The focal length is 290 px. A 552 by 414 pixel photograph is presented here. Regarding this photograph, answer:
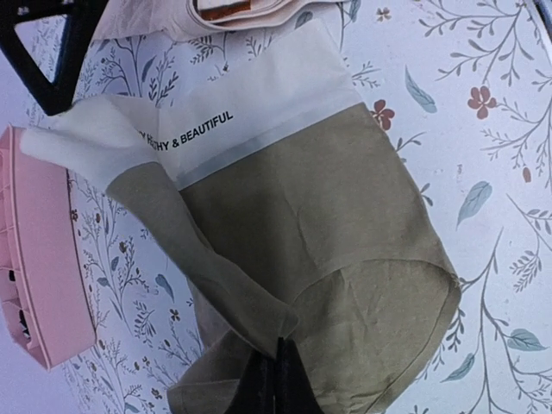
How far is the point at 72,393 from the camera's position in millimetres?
405

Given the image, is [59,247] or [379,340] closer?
[379,340]

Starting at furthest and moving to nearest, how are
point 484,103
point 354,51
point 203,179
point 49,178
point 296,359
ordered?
point 49,178 > point 203,179 > point 354,51 > point 484,103 > point 296,359

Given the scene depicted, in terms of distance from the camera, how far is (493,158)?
0.132 meters

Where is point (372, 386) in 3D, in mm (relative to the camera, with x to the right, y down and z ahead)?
(66, 124, 164)

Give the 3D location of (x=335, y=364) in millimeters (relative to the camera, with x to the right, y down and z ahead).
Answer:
(41, 108, 173)

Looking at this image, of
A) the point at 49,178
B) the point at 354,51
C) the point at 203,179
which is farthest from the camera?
the point at 49,178

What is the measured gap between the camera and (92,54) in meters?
0.286

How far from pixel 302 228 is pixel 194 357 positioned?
162 millimetres

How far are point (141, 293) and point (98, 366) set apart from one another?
0.199m

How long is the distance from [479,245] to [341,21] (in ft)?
0.528

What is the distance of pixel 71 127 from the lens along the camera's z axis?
4.94 inches

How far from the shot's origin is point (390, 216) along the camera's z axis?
15.7cm

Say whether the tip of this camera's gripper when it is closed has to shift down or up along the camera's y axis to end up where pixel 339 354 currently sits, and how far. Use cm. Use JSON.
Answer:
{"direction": "down", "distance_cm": 4.7}

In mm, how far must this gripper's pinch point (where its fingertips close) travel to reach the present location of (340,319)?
91

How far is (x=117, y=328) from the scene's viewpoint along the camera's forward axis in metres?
0.286

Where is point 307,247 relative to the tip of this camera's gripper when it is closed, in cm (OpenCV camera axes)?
(2.0, -2.4, 8.4)

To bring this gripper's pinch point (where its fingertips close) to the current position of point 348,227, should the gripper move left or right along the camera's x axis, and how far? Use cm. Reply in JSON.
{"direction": "right", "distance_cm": 4.3}

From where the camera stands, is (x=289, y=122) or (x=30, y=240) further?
(x=30, y=240)

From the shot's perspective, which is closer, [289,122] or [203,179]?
[289,122]

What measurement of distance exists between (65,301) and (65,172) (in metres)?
0.159

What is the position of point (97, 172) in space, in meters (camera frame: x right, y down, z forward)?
(-0.081, -0.014, 0.118)

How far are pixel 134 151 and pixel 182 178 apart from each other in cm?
9.2

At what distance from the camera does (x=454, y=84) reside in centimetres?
13.8

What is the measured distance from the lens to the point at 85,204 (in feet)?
0.967

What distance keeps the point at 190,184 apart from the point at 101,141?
9.5cm

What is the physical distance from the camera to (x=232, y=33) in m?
0.198
